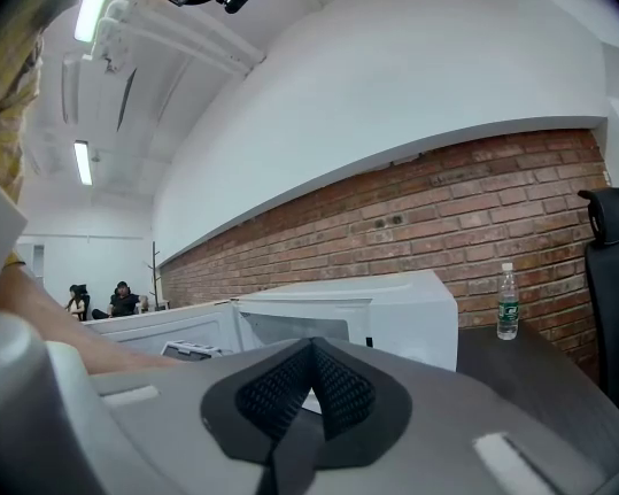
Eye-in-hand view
additional distance the spot at pixel (168,264) beyond the spot at pixel (209,319) (cm):
231
the spot at pixel (414,365) depth (cm):
6
the spot at pixel (169,288)/the spot at pixel (214,133) farther from lens:
spot at pixel (169,288)
sensor-to-spot at pixel (430,213) distance (cm):
56
